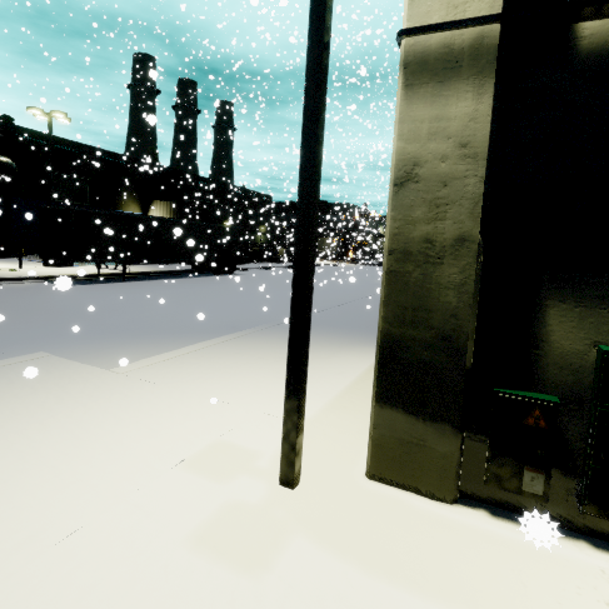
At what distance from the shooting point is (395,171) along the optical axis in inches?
165

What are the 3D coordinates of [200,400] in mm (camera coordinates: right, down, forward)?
(-1673, 1523, 6591)

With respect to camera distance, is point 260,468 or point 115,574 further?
point 260,468

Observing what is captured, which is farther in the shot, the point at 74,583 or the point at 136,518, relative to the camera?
the point at 136,518

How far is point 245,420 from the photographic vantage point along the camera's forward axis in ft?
19.6

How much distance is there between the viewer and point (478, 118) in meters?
3.79

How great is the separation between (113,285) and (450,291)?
2111 centimetres

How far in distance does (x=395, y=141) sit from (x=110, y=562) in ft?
15.1

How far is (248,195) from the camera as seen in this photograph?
63.3 metres

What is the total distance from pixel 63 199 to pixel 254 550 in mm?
41564

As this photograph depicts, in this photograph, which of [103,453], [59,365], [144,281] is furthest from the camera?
[144,281]

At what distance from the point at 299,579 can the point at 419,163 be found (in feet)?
12.8

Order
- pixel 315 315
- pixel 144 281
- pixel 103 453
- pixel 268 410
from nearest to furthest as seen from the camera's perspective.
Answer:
pixel 103 453
pixel 268 410
pixel 315 315
pixel 144 281

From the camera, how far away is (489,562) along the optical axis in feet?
11.9

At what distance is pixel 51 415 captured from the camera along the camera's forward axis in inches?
227

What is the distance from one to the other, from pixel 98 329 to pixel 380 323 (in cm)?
1018

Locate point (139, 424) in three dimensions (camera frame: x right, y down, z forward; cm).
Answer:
(-227, 163, 566)

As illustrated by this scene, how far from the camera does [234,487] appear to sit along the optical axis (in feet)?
14.5

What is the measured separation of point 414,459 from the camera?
4465 millimetres

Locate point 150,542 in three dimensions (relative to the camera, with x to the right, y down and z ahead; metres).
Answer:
(-1.31, 2.01, 3.58)

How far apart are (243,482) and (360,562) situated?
1524mm

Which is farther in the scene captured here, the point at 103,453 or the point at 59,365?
the point at 59,365

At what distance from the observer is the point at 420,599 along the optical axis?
3207mm
